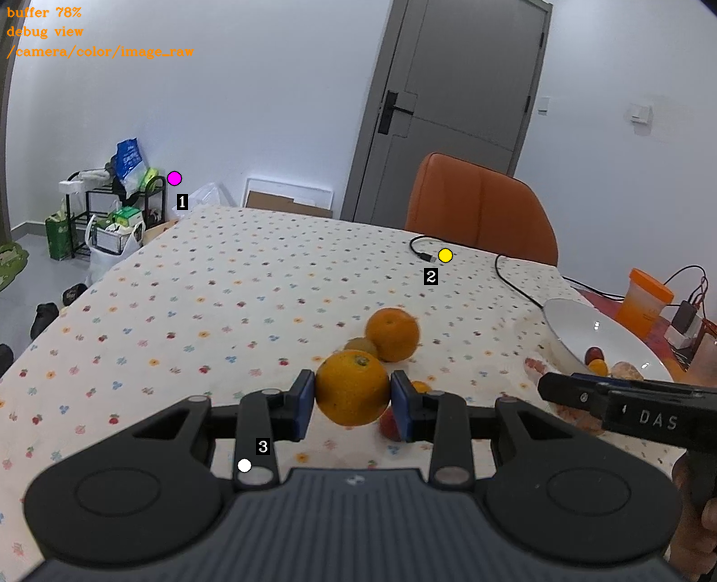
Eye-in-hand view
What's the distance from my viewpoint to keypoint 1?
It's roughly 154.3 centimetres from the lens.

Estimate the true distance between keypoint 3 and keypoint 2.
About 49.4 centimetres apart.

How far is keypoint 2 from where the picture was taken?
Around 51.9 centimetres.

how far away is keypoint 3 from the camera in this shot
The camera is 6.1 centimetres from keypoint 3.

